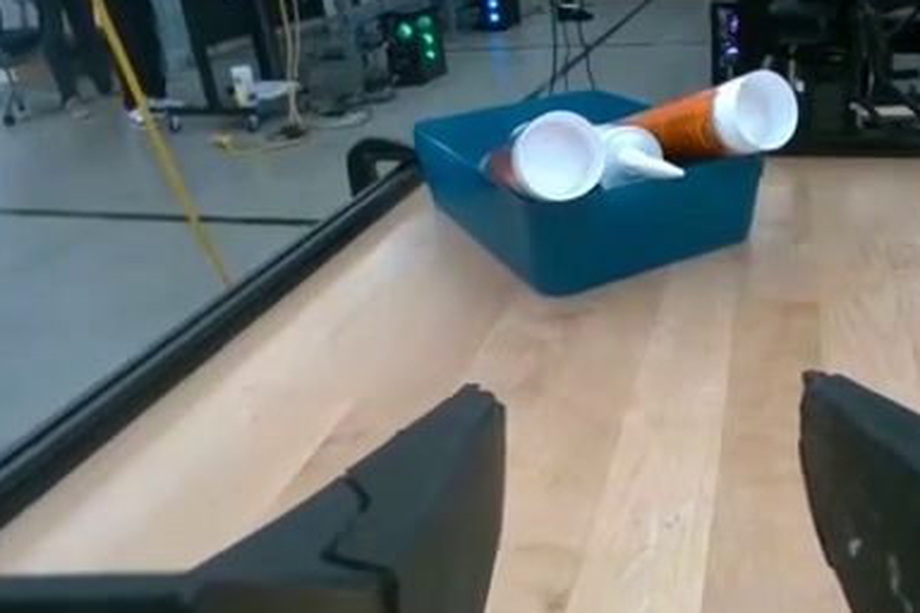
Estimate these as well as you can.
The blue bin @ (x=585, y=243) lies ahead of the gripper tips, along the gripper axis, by 365 mm.
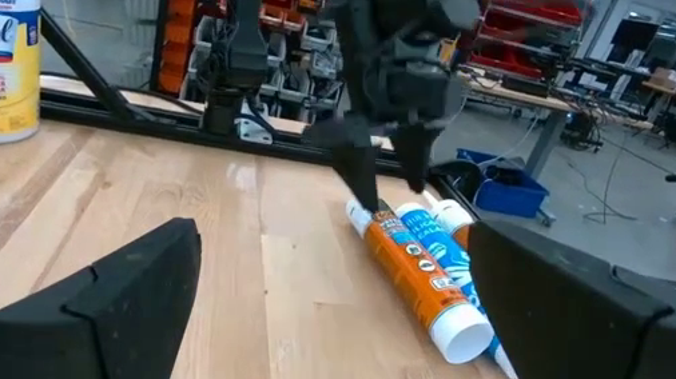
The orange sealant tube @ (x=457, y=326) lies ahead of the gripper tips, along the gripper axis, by 191 mm.
